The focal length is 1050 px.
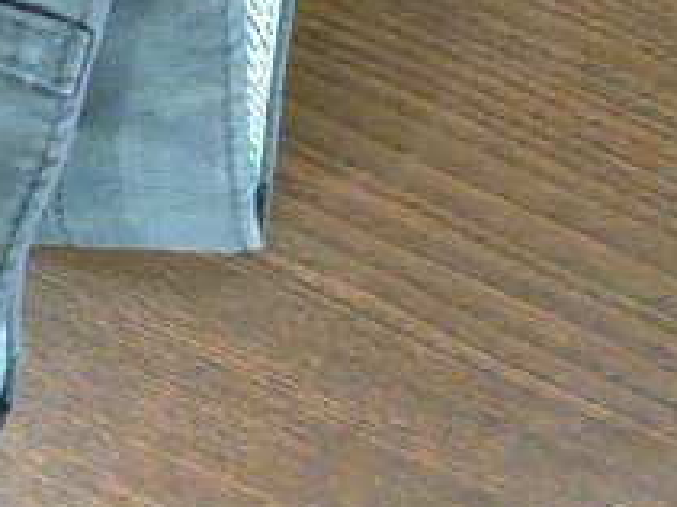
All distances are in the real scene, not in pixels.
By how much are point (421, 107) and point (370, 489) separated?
3.28 inches

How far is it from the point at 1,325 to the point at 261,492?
7.4 cm

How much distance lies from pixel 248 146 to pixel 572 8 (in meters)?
0.074

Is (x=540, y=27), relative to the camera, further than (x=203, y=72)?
Yes

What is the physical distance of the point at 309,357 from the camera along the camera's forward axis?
22.6cm

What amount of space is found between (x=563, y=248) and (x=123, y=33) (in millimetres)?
98

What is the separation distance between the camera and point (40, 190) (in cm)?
18.1

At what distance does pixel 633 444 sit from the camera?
0.219 meters

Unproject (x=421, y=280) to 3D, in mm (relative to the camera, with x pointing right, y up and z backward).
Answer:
(18, -6, -221)

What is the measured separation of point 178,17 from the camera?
17.7 cm

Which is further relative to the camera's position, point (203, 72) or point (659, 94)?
point (659, 94)

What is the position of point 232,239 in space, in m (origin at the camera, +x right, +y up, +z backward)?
(-0.019, 0.003, -0.193)

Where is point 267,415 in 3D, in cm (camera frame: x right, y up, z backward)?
(-1.4, -3.5, -22.9)

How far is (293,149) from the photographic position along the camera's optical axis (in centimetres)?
22.1

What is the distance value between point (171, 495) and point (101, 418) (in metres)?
0.023

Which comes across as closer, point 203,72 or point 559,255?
point 203,72

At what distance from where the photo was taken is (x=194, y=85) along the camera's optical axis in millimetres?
181

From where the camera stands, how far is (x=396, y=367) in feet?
0.735

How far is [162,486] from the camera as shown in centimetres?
23.5

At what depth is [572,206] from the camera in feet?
0.703

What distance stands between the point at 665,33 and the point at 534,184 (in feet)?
0.135
